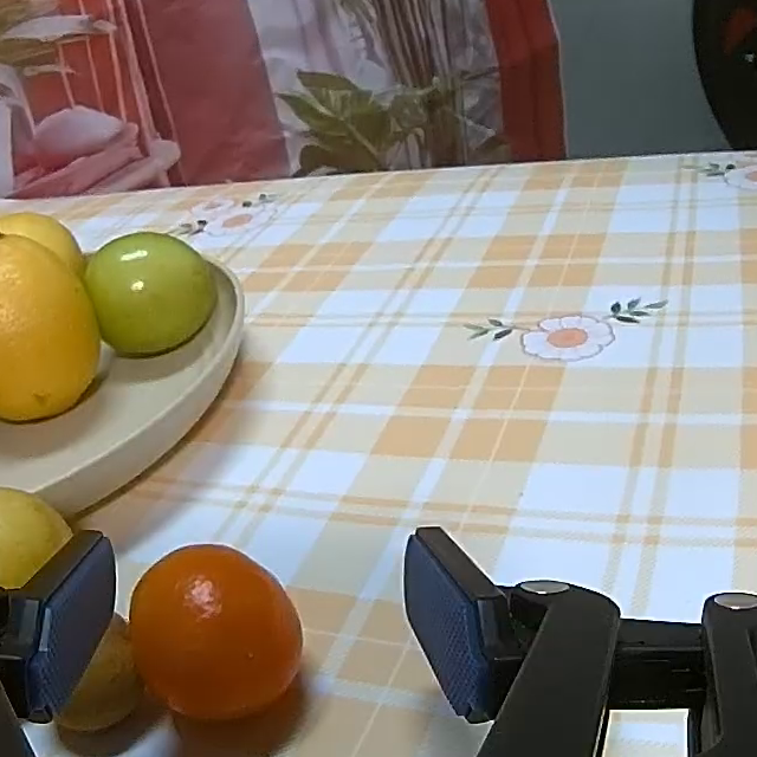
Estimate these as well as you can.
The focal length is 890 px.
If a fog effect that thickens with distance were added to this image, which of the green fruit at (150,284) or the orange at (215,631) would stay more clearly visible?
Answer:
The orange
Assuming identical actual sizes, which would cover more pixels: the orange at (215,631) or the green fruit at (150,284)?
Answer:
The orange
